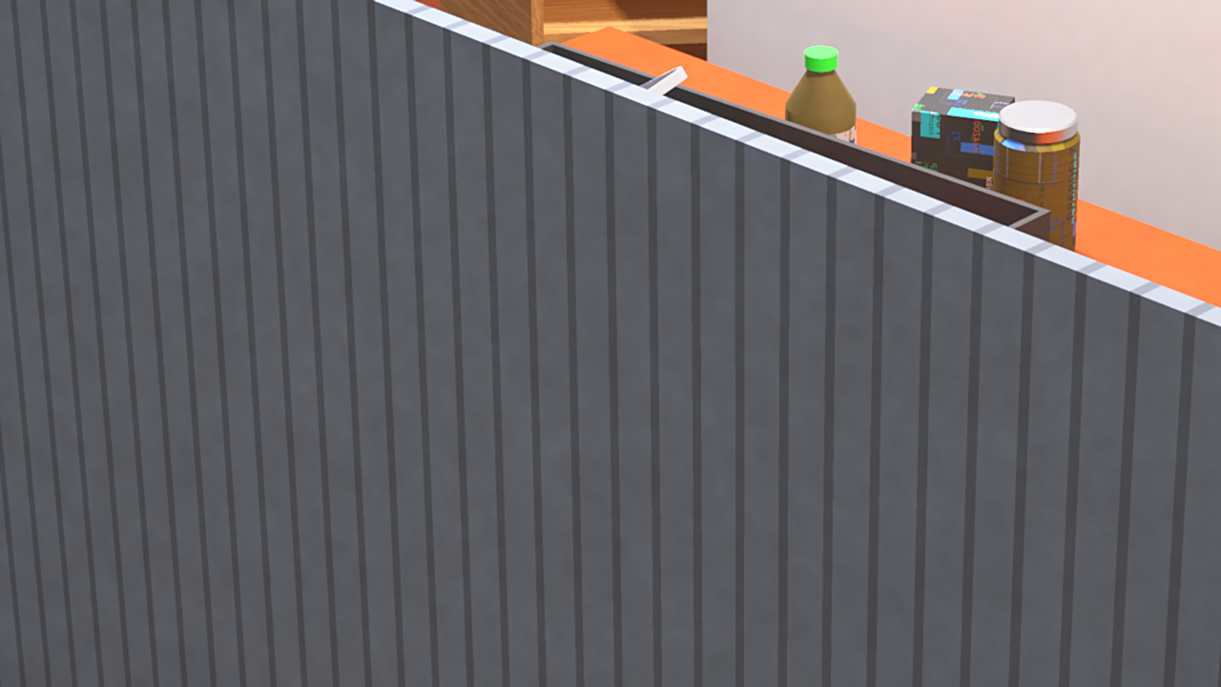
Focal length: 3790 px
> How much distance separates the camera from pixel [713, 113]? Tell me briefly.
Looks like 3.49 m.
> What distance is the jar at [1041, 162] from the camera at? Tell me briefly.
3.37 m, roughly.
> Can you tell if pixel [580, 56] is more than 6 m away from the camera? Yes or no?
No.
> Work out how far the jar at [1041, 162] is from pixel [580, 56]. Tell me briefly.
Looks like 0.48 m.
